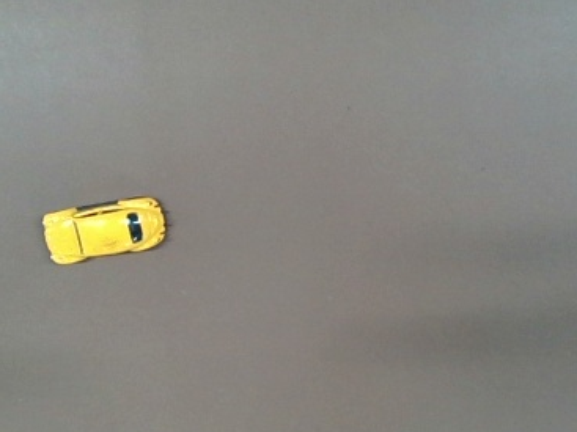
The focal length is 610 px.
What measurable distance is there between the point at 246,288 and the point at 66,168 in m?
0.192

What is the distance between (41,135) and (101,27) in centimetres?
10.7

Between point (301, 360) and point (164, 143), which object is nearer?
point (164, 143)

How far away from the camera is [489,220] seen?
21.56 inches

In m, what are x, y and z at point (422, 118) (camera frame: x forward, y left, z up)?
(0.532, -0.113, 0.083)

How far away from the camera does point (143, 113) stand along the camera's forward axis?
1.722ft

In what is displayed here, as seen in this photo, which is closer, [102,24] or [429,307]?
[102,24]

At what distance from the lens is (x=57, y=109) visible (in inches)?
20.53

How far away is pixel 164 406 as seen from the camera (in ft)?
1.865

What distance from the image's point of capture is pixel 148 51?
0.516m

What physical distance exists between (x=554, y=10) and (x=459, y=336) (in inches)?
11.44

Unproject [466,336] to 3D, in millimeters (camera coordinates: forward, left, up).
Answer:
(565, -163, -112)

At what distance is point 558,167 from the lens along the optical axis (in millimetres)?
542

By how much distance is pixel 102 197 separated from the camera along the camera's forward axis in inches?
21.07

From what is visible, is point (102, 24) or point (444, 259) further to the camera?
point (444, 259)

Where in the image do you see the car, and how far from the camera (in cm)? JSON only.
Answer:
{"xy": [106, 233], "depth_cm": 50.7}

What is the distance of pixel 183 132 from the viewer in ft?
1.733

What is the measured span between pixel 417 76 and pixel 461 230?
0.458 ft
